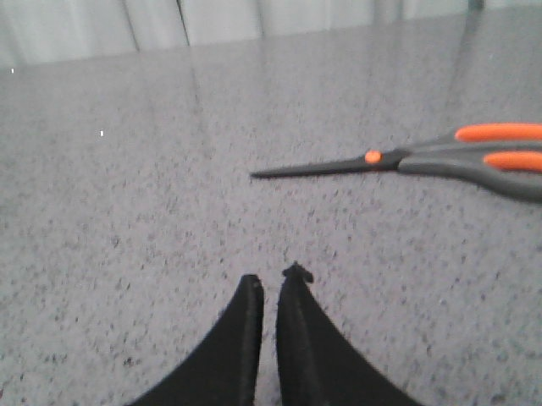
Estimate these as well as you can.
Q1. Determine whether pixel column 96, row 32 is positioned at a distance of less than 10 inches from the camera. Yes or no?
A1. no

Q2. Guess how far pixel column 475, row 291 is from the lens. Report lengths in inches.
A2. 7.1 inches

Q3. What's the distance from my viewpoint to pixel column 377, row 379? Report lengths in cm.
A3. 6.9 centimetres

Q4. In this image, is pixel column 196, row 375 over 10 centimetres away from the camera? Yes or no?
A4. no

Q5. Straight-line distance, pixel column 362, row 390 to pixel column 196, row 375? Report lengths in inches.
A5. 1.0 inches

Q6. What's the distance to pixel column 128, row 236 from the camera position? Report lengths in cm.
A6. 23.7 centimetres

